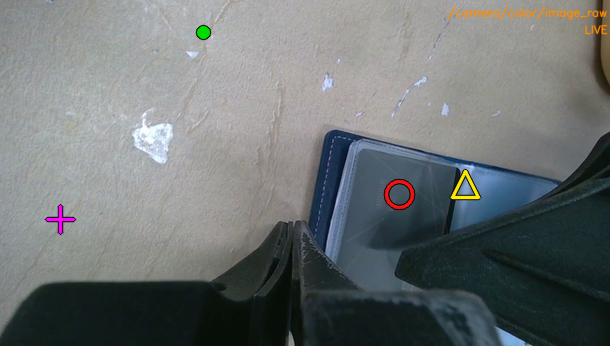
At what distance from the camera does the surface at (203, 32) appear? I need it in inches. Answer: 5.4 inches
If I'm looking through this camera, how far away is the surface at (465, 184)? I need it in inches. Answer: 6.9 inches
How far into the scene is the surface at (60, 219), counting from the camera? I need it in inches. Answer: 5.0 inches
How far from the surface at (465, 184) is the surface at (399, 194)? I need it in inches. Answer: 1.6 inches
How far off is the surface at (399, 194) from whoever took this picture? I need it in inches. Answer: 6.5 inches
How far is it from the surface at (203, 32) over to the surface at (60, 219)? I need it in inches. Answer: 3.9 inches
